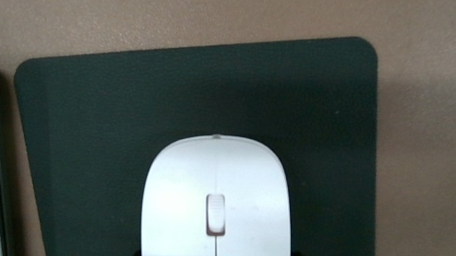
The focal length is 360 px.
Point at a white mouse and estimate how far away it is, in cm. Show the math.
Position in the image: (216, 248)
Edges: (141, 249), (290, 249)
Size in pixels = 290 − 141 = 149 px
True size ≈ 5.7 cm
Distance = focal length × true size ÷ size in pixels = 360 × 5.7 ÷ 149 = 13.8 cm
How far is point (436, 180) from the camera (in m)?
0.170
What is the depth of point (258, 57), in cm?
15.9
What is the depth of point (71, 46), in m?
0.159
